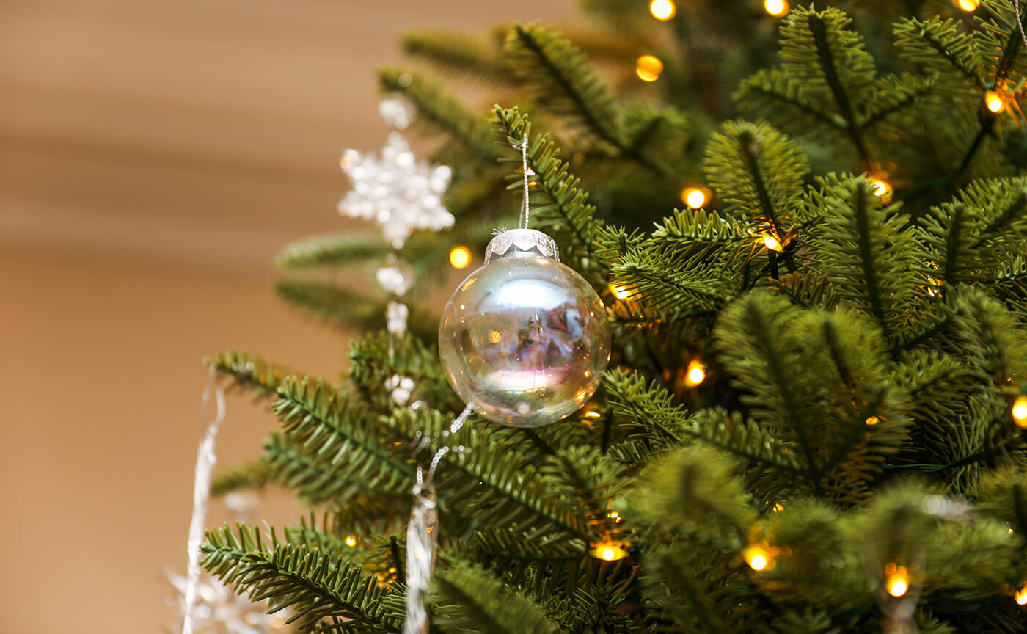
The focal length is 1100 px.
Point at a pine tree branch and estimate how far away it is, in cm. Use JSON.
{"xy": [300, 582], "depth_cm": 36.7}
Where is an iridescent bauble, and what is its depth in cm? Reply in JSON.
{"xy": [525, 334], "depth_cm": 35.5}
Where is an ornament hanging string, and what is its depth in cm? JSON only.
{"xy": [526, 184], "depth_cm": 39.1}
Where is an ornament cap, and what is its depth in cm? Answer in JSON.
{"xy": [521, 244], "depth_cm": 38.6}
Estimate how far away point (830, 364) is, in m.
0.32
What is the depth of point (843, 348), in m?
0.32
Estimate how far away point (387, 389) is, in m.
0.44
